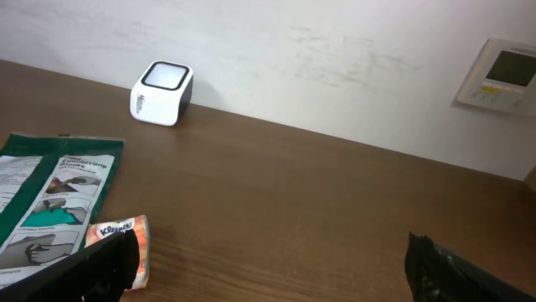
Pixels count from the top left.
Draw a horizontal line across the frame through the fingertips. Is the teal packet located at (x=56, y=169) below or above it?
above
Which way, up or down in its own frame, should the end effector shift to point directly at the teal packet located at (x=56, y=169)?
down
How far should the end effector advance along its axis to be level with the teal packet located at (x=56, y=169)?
~22.1 centimeters
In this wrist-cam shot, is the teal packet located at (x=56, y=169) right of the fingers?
no
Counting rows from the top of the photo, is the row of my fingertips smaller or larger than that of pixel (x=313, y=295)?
smaller
